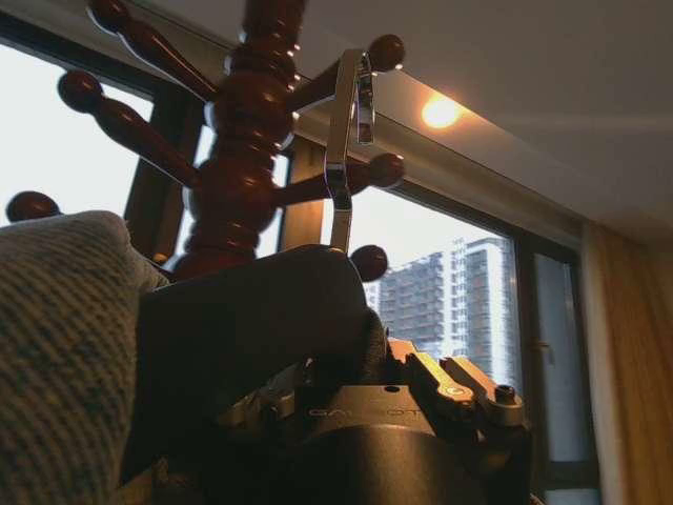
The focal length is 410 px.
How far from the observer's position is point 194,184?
34.2 cm

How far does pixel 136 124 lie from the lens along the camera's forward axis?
0.300 m

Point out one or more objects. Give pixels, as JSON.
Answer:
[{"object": "denim", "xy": [63, 348]}, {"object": "dark wooden coat stand", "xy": [247, 138]}, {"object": "black clothes hanger", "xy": [253, 317]}]

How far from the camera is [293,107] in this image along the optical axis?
0.377 metres

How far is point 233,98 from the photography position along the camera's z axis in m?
0.358

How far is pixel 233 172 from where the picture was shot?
0.341 metres
